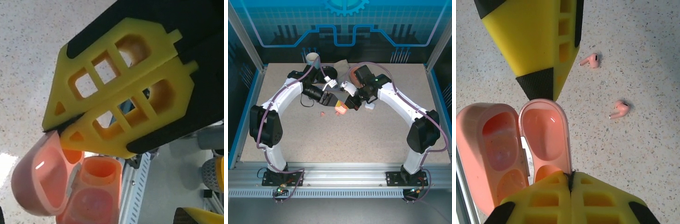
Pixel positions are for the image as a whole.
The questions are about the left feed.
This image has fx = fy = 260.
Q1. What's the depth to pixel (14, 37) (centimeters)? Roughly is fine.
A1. 34 centimeters

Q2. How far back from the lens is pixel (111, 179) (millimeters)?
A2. 114 millimeters

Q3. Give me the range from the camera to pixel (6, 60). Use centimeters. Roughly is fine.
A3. 32 centimeters

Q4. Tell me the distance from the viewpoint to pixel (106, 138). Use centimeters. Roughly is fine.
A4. 10 centimeters

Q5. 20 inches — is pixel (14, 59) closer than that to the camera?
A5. yes

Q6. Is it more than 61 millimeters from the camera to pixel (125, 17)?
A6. yes

